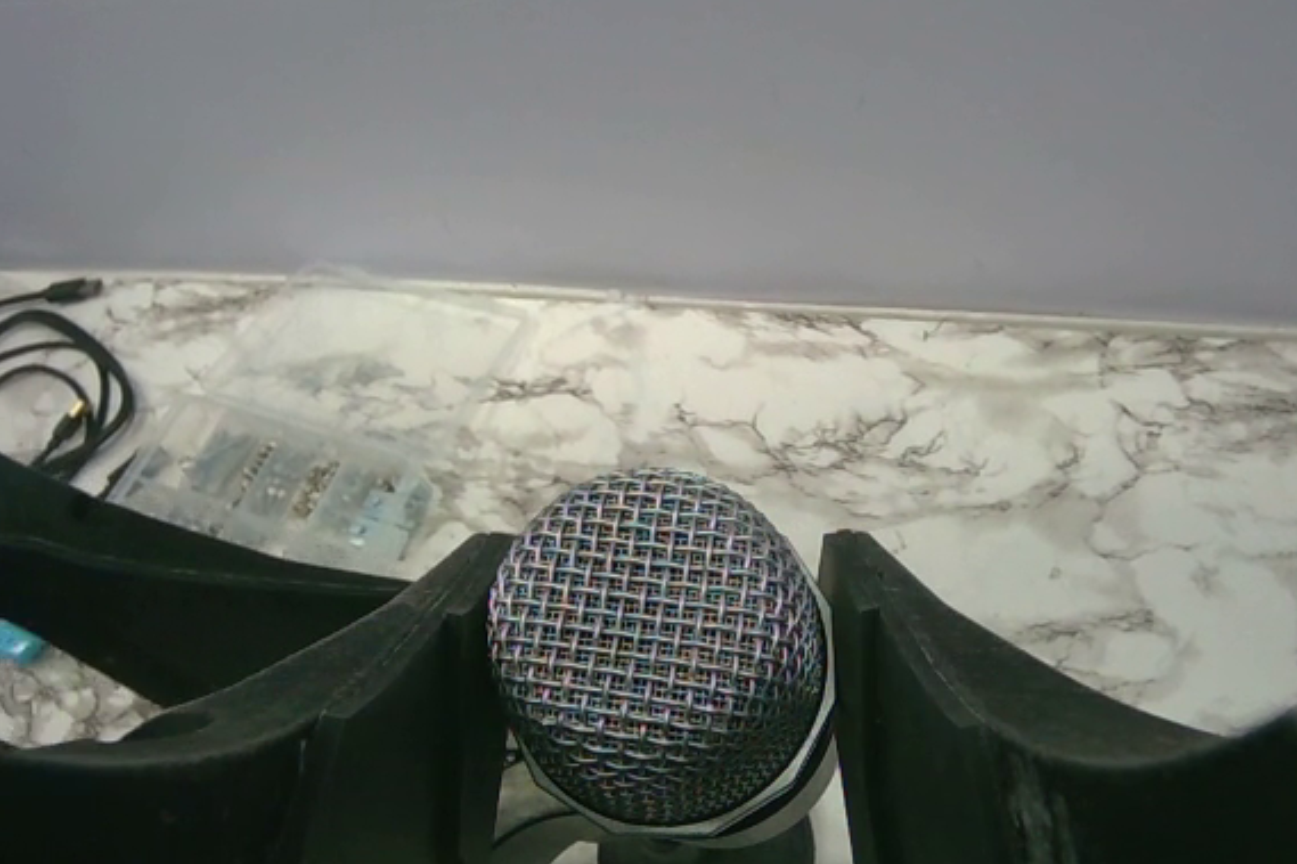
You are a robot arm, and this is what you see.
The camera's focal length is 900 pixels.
From this photo, how wide is the silver mic?
Answer:
4.3 cm
